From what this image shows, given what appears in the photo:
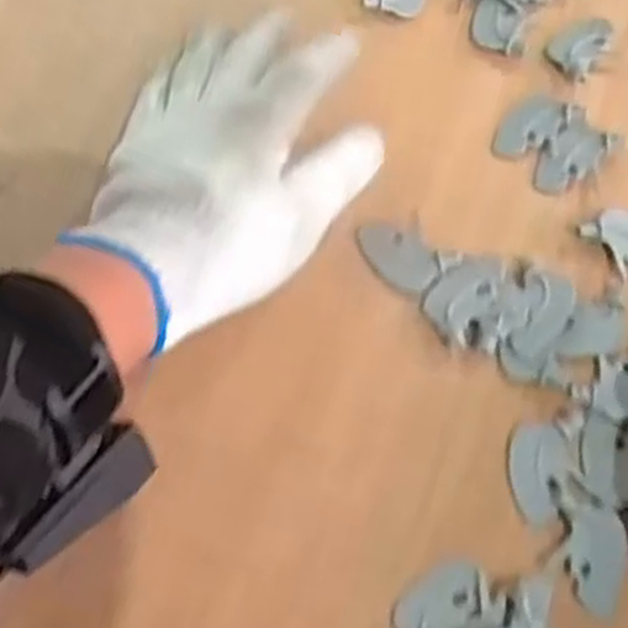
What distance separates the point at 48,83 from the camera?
1.613 ft

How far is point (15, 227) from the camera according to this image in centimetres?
44.9

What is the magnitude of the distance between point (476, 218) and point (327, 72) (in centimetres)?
9.9

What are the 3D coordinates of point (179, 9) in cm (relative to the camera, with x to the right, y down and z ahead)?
(-7.1, -16.1, 51.6)

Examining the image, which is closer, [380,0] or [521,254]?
[521,254]

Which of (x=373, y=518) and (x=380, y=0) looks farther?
(x=380, y=0)

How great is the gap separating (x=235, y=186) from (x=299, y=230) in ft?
0.11

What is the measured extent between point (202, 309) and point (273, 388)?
0.185ft

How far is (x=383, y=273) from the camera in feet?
1.47

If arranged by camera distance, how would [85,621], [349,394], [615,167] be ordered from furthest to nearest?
[615,167], [349,394], [85,621]

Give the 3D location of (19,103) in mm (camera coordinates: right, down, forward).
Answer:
(-147, -105, 486)

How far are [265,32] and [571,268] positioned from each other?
0.593ft

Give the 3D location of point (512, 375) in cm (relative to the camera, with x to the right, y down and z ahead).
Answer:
(8.8, 2.7, 42.2)

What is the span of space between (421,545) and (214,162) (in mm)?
179

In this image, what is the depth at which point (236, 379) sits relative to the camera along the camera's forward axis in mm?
422

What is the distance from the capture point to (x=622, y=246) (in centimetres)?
45.1

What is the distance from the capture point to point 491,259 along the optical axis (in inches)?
17.52

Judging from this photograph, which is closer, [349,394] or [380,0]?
[349,394]

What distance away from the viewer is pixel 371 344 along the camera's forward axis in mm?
434

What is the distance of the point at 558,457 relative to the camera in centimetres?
40.6

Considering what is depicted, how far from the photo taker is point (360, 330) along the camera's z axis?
0.44 meters

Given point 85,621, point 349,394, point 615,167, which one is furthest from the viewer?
point 615,167

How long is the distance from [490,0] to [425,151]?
10.4 cm
